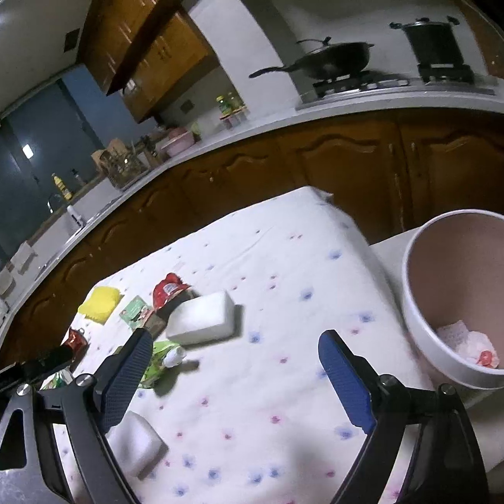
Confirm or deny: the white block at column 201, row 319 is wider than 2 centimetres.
Yes
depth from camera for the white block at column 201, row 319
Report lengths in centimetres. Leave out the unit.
26.0
